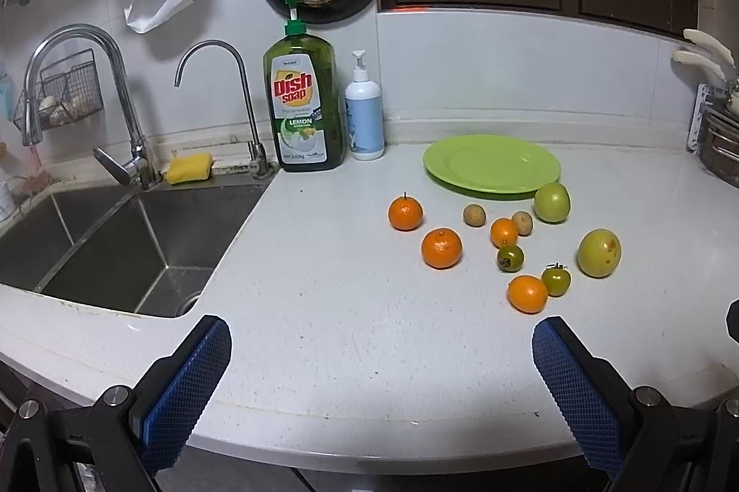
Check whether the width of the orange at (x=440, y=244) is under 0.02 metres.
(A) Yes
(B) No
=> (B)
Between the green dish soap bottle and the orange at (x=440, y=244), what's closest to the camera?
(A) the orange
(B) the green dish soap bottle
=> (A)
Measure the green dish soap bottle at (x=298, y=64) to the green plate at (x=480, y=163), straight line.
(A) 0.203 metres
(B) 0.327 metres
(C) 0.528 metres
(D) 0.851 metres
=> (B)
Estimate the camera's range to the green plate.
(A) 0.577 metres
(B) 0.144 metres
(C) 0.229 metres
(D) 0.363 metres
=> (A)
